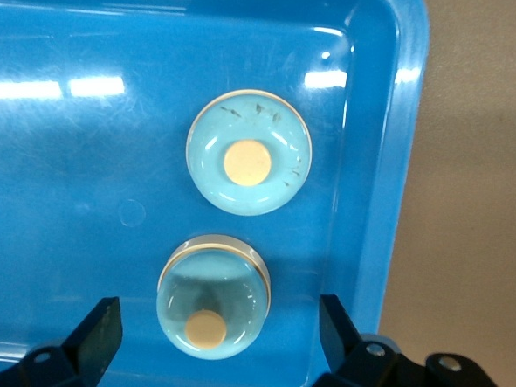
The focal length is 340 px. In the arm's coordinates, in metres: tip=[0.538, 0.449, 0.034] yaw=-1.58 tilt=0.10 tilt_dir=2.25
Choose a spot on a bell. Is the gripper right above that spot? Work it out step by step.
Bell: pixel (214, 306)
Going straight down, the gripper lands at: (219, 301)
Offset right in the image ≈ -0.003 m
Offset up in the image ≈ -0.001 m
Image right, in the arm's axes = (cos(yaw), sin(yaw)) = (cos(-1.58), sin(-1.58)) = (-0.009, -1.000)
Image up, in the arm's axes = (-sin(yaw), cos(yaw)) = (1.000, -0.009)
Move = offset right × image right + offset up × image up = -0.003 × (-0.009, -1.000) + (-0.001) × (1.000, -0.009) = (-0.001, 0.003) m
Target = tip + move = (0.538, 0.449) + (-0.001, 0.003) = (0.537, 0.452) m
Distance to move = √((-0.001)² + 0.003²) = 0.003 m
Lined up (within 0.02 m)? 0.003 < 0.02, so yes
